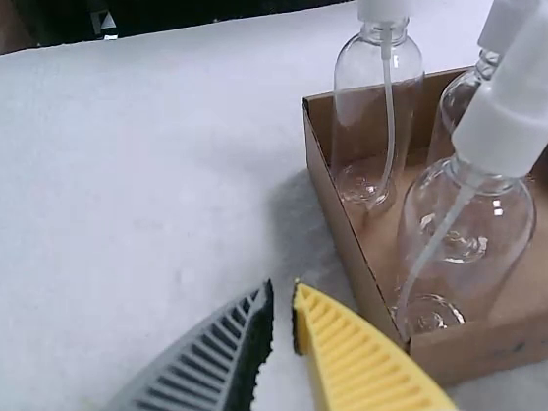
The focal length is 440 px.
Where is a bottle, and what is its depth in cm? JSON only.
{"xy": [378, 74], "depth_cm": 20.8}
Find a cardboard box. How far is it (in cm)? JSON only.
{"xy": [539, 320], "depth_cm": 17.3}
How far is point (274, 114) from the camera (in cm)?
34.7
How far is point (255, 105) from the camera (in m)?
0.35
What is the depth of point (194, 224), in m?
0.28
